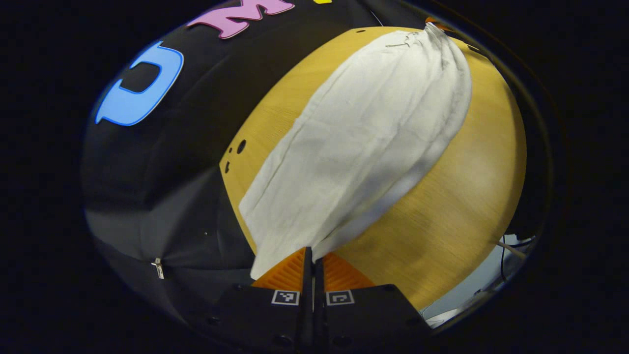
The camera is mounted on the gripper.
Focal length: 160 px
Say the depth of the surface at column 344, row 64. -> It's about 290 mm away.
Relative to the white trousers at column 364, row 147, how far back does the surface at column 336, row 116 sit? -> Around 62 mm deeper.
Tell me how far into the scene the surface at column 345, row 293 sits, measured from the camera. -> It's 64 mm away.
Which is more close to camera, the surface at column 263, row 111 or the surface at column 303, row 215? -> Pretty sure it's the surface at column 303, row 215.
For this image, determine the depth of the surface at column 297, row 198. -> It's about 251 mm away.
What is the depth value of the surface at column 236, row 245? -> 527 mm.
